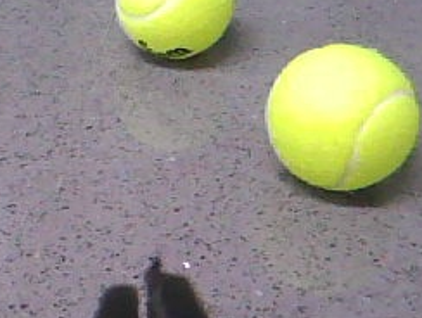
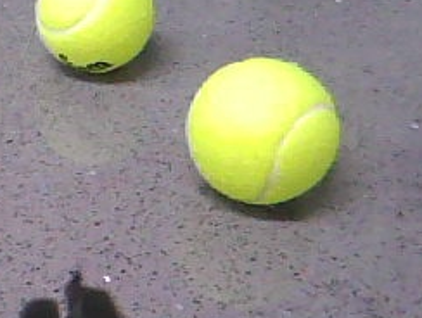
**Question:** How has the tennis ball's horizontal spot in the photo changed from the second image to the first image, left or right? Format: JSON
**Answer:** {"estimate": "right"}

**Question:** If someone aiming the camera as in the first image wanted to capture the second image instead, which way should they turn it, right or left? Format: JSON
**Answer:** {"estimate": "right"}

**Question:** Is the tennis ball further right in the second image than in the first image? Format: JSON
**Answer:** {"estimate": "no"}

